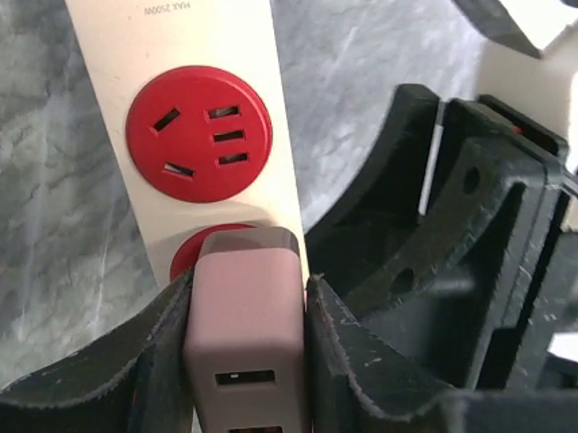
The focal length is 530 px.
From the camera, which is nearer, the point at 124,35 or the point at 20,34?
the point at 124,35

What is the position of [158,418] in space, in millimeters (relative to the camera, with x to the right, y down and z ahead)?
(-23, 36, 92)

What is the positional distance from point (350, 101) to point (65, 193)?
19.9cm

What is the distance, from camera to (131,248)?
0.644 feet

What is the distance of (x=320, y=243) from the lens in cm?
19.3

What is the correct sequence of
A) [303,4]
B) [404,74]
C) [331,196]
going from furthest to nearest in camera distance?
[404,74] → [331,196] → [303,4]

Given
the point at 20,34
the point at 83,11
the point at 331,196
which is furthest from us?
the point at 331,196

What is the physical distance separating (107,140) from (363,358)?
0.128 meters

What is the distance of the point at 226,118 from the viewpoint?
132 millimetres

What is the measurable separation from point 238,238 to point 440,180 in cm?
8.1

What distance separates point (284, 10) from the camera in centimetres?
25.1

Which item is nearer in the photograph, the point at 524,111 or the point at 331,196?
the point at 524,111

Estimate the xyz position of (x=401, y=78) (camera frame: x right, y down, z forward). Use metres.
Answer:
(0.081, -0.099, 0.384)

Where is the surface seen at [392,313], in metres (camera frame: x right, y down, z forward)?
(0.029, 0.028, 0.150)

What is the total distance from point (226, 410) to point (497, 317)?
79mm

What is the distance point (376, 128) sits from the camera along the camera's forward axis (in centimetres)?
36.0

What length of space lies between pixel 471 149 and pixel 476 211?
17 mm

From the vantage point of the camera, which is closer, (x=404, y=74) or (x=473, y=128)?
(x=473, y=128)

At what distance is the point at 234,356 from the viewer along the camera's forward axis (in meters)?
0.109

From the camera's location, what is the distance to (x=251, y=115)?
133 millimetres

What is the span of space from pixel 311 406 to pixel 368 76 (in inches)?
10.08

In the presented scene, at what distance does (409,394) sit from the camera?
0.072 m

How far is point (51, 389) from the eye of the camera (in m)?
0.070
